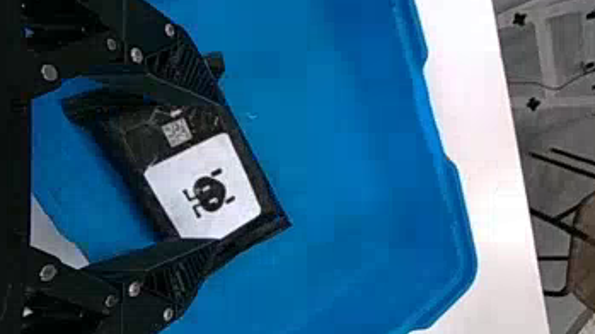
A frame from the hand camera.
Input: I'd like the distance from the camera to the printed label @ (198, 181). In centimetres, please. Digits only.
Output: 23.6
Input: Tell me the width of the printed label @ (198, 181) in the real world. In centimetres, please. Digits only.
Output: 5.5
